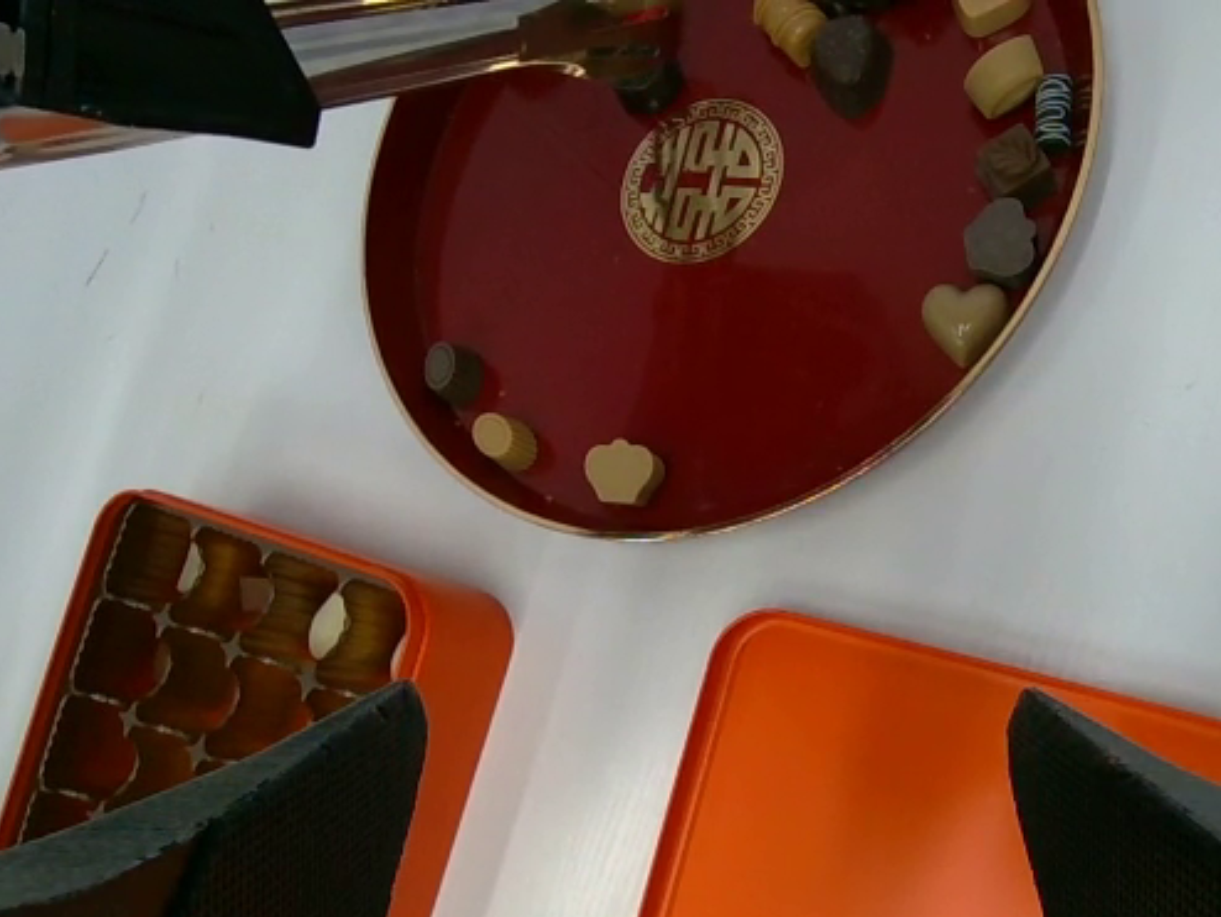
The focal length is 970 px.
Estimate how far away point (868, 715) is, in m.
0.327
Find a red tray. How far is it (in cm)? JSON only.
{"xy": [772, 364], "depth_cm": 35.9}
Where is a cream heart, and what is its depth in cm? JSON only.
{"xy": [965, 322], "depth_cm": 32.3}
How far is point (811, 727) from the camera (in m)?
0.334
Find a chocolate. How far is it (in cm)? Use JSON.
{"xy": [851, 63], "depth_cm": 35.0}
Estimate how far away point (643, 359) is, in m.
0.381
